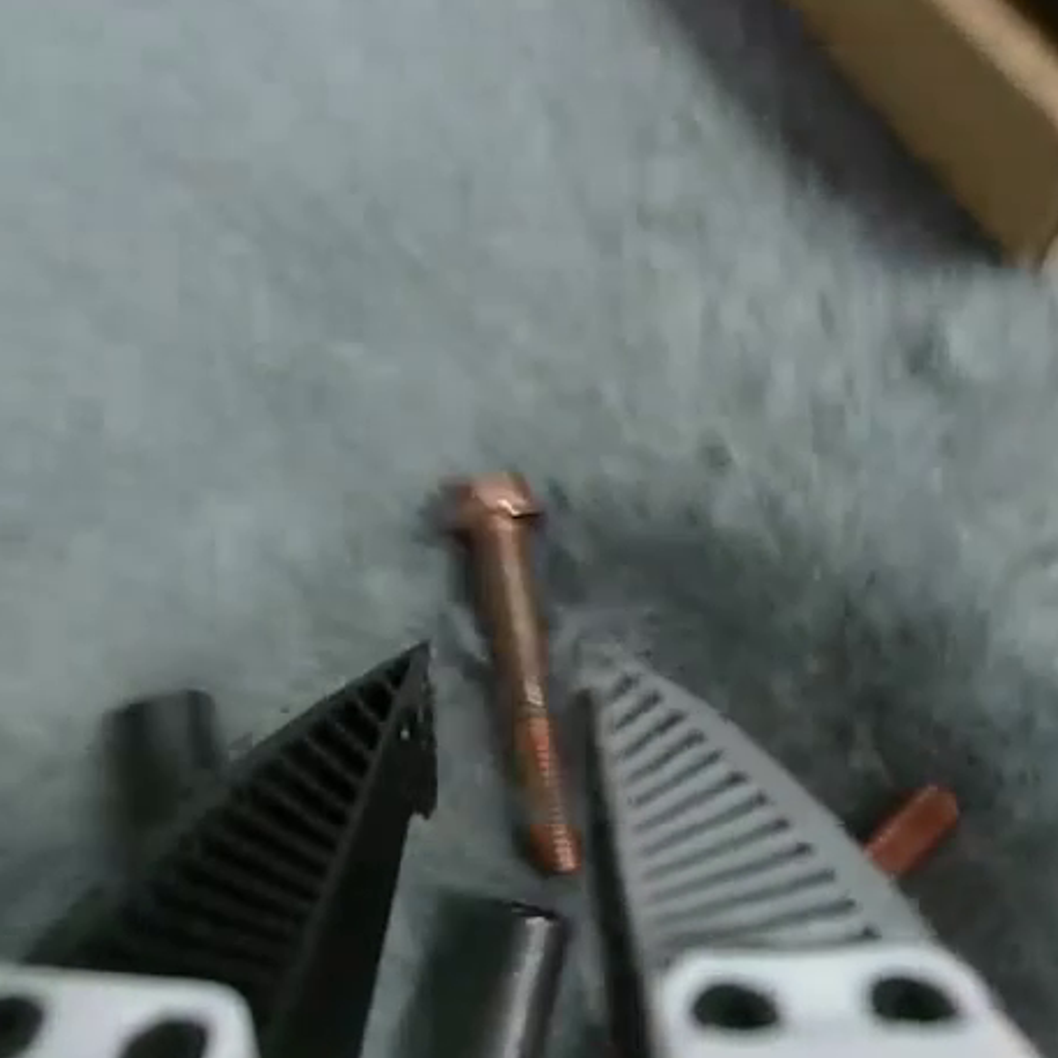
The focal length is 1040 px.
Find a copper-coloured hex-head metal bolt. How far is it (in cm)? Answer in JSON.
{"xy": [498, 505], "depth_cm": 21.3}
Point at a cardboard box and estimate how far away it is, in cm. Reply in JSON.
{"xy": [1012, 116], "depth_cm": 19.6}
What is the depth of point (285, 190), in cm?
27.4
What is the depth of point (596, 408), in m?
0.233
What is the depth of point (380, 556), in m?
0.226
